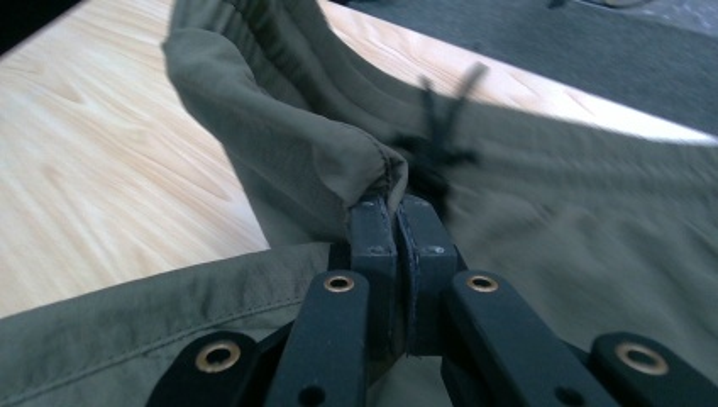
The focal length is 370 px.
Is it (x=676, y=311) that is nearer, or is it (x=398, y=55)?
(x=676, y=311)

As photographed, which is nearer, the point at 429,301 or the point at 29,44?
the point at 429,301

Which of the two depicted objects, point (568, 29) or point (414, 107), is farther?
point (568, 29)

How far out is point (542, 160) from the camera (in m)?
0.212

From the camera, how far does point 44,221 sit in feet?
0.814

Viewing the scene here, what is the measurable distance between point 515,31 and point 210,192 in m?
1.278

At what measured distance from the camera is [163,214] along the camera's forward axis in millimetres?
238

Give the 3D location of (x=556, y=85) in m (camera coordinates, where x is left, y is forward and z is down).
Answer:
(-0.131, 0.242, -0.078)

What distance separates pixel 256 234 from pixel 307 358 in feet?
0.573

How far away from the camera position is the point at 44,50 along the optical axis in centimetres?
34.4

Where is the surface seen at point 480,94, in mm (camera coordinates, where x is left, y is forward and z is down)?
(-82, 247, -73)

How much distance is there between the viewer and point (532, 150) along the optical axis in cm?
21.6

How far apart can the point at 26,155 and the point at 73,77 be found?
0.082m

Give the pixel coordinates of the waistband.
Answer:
(373,175)

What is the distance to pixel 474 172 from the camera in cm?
21.6

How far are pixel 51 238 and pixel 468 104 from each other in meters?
0.287

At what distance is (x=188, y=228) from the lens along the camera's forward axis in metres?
0.230

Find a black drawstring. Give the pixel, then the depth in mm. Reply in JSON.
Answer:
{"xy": [441, 128], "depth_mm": 231}

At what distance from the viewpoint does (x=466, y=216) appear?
204 mm
